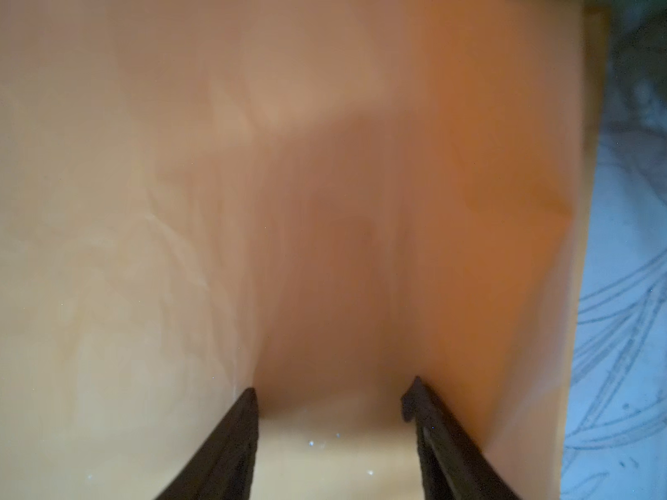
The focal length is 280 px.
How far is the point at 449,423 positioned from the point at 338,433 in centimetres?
3.8

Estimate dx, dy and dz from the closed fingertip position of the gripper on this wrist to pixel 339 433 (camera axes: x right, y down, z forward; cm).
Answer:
(0.2, 0.9, 0.0)

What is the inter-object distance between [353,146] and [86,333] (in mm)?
98

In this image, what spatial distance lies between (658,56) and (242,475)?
17.1 centimetres

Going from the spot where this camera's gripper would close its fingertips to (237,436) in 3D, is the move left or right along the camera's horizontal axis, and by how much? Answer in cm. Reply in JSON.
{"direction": "left", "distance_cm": 2.5}

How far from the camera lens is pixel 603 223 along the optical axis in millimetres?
90

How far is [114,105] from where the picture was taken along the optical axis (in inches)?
3.09

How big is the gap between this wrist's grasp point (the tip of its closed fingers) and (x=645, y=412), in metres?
0.108

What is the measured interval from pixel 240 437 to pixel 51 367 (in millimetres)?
66

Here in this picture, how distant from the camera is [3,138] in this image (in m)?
0.080

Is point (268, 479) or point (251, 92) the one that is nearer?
point (251, 92)

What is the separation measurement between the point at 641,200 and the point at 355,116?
0.315 ft

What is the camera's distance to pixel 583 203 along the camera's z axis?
0.089 m

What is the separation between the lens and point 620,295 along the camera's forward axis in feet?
0.305

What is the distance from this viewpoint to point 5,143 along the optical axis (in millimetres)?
81

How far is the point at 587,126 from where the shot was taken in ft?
0.281

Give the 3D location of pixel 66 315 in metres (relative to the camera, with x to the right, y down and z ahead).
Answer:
(-0.082, 0.019, 0.088)

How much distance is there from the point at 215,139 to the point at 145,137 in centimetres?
2.0

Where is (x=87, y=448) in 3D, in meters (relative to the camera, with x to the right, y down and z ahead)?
(-0.081, 0.061, 0.095)

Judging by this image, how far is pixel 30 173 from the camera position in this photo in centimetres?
8.1

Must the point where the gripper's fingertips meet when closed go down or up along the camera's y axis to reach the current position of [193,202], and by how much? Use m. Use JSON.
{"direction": "up", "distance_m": 0.061}

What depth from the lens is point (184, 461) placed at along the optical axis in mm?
99

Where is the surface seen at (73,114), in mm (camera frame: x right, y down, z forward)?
(-73, -36, 79)
